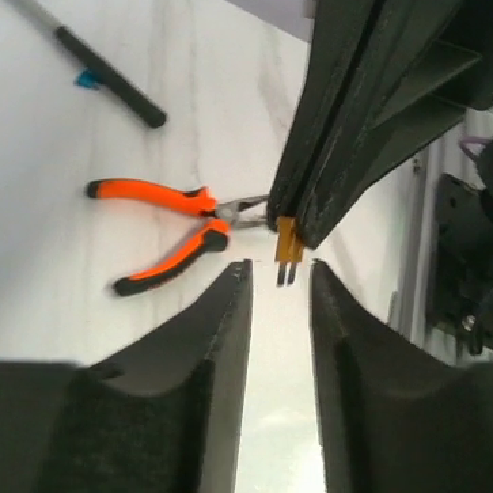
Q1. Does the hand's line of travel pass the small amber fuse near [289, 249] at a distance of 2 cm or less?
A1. yes

